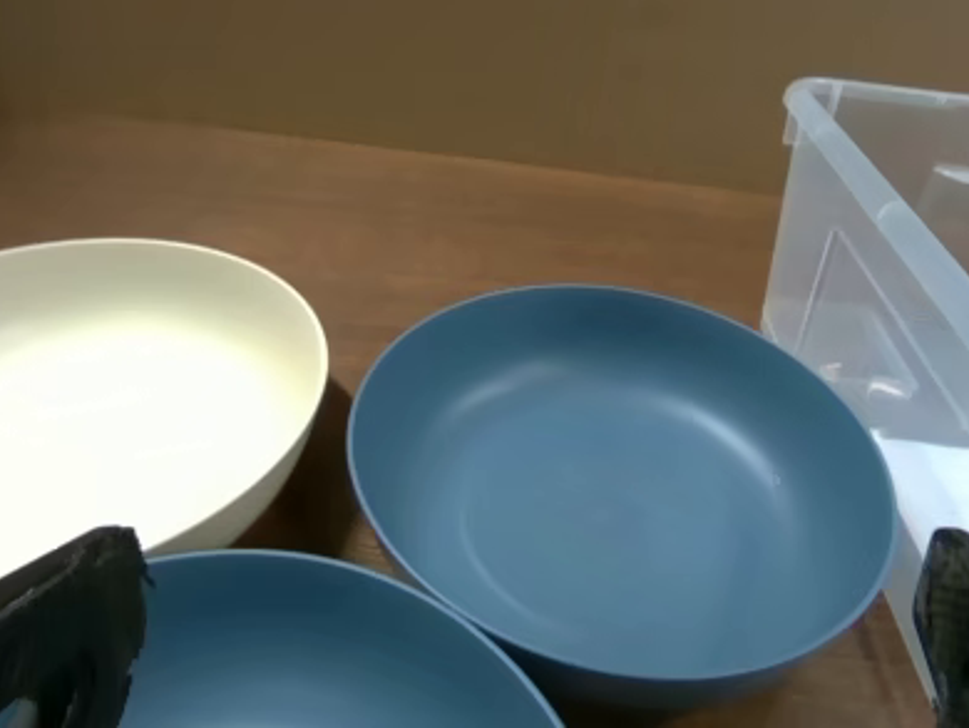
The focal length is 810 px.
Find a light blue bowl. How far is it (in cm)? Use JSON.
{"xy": [619, 478], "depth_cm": 34.2}
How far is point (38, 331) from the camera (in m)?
0.368
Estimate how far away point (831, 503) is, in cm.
30.9
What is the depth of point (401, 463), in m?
0.310
